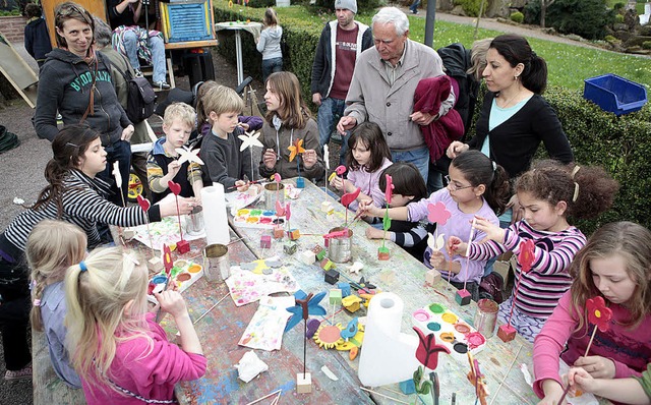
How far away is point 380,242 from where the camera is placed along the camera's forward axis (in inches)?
101

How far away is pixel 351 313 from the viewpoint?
6.60ft

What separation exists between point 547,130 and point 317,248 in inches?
61.5

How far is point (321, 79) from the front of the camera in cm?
513

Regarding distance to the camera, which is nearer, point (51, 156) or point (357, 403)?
point (357, 403)

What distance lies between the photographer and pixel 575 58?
35.3 ft

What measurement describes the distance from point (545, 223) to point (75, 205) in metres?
2.47

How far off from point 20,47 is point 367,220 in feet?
41.8

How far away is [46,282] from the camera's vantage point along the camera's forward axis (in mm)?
1958

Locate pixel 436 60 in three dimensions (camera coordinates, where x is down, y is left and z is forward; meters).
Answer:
(-1.04, -0.81, 3.39)

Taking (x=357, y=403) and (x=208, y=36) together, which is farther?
(x=208, y=36)

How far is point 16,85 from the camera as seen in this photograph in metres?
7.73

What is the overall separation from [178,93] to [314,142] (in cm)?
179

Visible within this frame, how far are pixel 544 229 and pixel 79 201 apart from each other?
8.06ft

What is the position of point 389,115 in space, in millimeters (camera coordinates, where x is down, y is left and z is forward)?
(-647, -473, 3449)

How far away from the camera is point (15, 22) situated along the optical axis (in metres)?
12.7

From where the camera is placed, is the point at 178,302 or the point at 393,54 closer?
the point at 178,302

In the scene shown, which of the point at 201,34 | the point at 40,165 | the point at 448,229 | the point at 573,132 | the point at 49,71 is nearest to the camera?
the point at 448,229

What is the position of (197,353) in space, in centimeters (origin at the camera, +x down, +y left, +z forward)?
(56, 47, 171)

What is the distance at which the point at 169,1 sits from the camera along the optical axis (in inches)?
257

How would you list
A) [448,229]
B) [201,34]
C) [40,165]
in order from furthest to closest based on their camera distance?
[201,34] → [40,165] → [448,229]

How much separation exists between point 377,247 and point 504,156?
3.74ft

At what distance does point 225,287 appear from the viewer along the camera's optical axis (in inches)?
86.9
